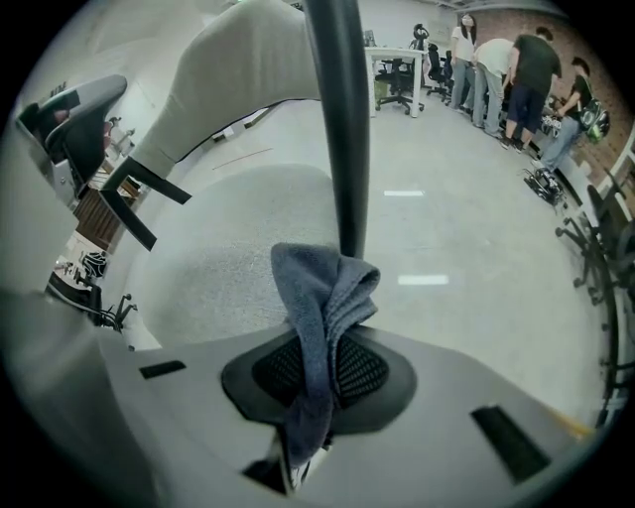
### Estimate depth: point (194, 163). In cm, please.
approx. 200.5 cm

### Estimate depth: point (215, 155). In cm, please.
approx. 183.5 cm

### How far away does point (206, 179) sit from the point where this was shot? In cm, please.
approx. 144.7 cm

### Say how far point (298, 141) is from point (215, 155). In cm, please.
approx. 155.6 cm

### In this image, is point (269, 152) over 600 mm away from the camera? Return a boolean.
true

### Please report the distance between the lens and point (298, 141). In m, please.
approx. 1.350 m

